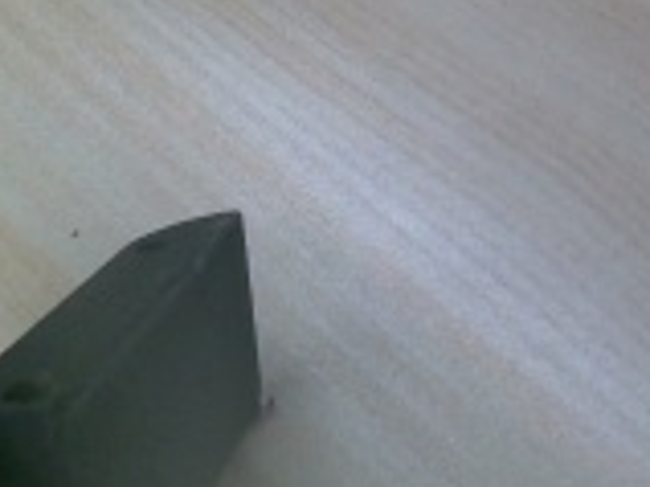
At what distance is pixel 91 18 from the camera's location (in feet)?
0.46

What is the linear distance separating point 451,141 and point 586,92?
2.0 centimetres

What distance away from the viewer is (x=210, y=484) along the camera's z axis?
8.9cm

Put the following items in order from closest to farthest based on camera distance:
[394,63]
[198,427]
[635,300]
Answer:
[198,427]
[635,300]
[394,63]

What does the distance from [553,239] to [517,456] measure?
0.03m

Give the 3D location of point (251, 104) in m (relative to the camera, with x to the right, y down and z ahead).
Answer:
(-0.009, -0.019, 0.128)

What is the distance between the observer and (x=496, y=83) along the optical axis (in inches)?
4.79

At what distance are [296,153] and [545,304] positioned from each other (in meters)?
0.04

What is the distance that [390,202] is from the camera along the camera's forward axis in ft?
0.38

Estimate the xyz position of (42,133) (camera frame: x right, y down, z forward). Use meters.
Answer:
(-0.037, -0.015, 0.132)

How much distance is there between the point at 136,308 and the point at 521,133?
0.06m

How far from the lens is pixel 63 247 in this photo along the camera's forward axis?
4.85 inches

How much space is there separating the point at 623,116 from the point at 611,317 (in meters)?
0.03

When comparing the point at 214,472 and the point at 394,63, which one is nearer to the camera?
the point at 214,472

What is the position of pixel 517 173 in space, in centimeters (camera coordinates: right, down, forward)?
(2.5, -0.9, 11.5)

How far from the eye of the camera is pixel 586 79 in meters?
0.12

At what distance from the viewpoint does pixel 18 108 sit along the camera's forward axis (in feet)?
0.44

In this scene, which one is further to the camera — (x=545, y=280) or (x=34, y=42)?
(x=34, y=42)

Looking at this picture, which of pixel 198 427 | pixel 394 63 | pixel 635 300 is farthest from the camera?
pixel 394 63

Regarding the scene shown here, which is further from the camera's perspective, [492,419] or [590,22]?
[590,22]

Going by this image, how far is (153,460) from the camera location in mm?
75

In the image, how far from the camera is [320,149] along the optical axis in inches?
4.82

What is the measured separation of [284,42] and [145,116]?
0.071 ft
